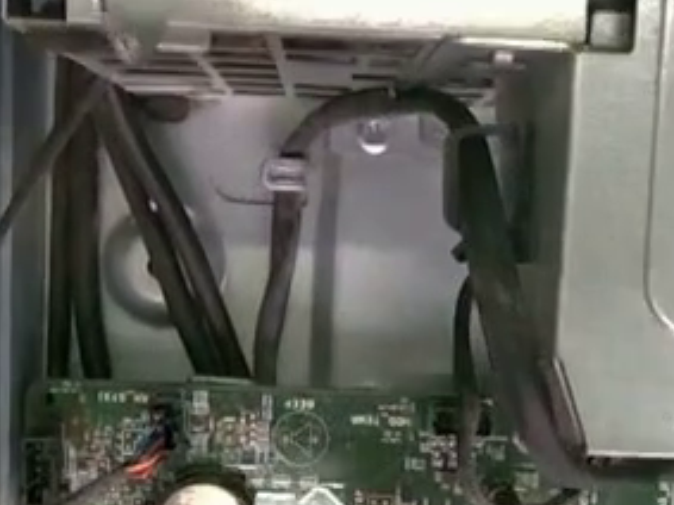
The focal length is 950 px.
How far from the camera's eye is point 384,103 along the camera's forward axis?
0.607ft

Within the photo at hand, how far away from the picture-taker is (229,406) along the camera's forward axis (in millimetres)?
209

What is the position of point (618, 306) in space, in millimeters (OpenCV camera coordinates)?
(37, 7, 124)

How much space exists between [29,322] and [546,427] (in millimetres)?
129

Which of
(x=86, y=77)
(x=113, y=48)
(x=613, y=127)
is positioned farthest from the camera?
(x=86, y=77)

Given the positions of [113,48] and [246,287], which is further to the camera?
[246,287]

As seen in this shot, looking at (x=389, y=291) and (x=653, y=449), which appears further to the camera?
(x=389, y=291)

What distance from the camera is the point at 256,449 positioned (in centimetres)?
21.0

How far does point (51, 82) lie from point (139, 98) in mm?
19

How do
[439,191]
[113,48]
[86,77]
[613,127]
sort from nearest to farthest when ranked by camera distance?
[613,127] < [113,48] < [86,77] < [439,191]

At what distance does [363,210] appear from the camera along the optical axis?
22.1 cm

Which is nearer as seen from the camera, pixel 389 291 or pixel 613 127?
pixel 613 127

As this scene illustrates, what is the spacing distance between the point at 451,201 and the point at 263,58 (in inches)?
1.49

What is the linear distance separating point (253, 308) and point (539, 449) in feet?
0.333

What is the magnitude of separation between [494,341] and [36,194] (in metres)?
0.125

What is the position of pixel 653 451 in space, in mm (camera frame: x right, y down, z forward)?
(43, 27, 125)

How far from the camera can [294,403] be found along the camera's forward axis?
209mm

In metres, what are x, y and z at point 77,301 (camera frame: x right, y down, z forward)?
(-0.061, 0.012, 0.221)

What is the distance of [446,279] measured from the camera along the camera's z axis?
0.222 m

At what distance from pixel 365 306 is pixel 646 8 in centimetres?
11.5

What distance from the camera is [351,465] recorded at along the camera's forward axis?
0.689 feet

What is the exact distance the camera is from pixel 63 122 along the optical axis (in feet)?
0.619

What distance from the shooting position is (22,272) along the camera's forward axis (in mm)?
210
